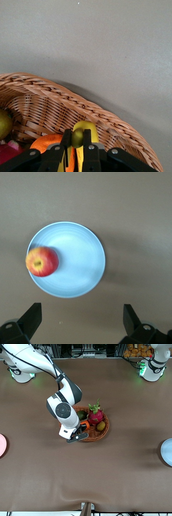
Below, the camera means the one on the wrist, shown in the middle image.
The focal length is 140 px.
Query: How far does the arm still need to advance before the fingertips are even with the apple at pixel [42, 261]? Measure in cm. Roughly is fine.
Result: 16cm
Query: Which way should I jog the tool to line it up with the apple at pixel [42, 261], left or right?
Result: left
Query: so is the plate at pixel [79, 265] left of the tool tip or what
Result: yes
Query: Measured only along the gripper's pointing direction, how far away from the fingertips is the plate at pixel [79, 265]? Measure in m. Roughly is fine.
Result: 0.21m
